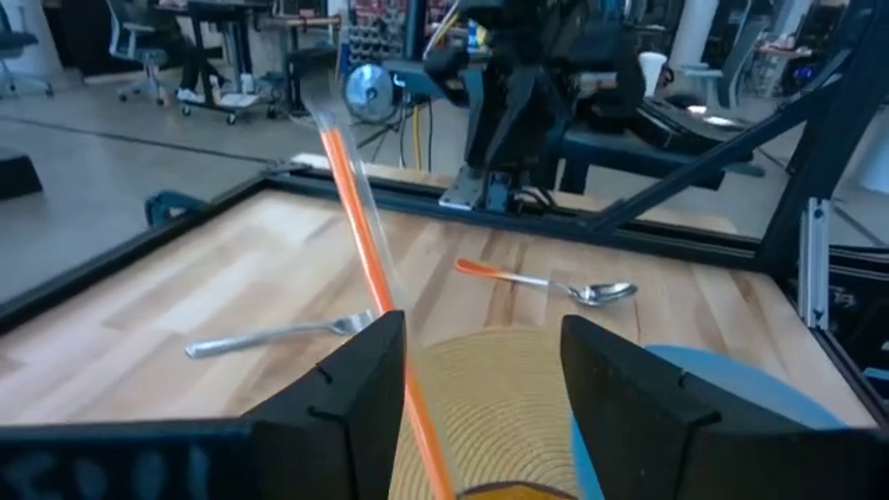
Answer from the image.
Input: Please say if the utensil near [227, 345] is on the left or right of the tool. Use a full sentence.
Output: Relative to my fingers, the utensil near [227, 345] is on my left.
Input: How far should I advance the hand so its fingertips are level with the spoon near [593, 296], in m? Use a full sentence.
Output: In the gripper's forward direction, the gap from the tips to the spoon near [593, 296] measures 0.340 metres.
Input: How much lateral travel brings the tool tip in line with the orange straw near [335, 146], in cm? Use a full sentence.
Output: The left/right displacement of the orange straw near [335, 146] relative to the tool tip is 4.9 centimetres to the left.
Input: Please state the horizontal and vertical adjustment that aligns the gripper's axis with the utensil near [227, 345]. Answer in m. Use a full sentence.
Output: The sideways and vertical offset from the gripper's axis to the utensil near [227, 345] is 0.204 metres to the left and 0.152 metres down.
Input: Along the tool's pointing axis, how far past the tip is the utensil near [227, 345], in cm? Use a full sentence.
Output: In the pointing direction, the distance still to close between the jaws and the utensil near [227, 345] is 24.2 centimetres.
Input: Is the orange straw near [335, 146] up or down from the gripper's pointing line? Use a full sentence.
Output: In gripper coordinates, the vertical direction toward the orange straw near [335, 146] is up.
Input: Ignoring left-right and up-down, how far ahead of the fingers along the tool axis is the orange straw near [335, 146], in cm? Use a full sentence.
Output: Ignoring sideways offset, the orange straw near [335, 146] is ahead of the fingertips along the gripper's axis by 6.2 centimetres.
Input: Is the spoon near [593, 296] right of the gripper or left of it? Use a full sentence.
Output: The spoon near [593, 296] is positioned to the gripper's right.
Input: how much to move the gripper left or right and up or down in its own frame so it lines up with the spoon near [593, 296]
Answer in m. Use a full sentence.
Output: Aligning the claw with the spoon near [593, 296] in the gripper frame takes 0.144 metres to the right and 0.151 metres down.
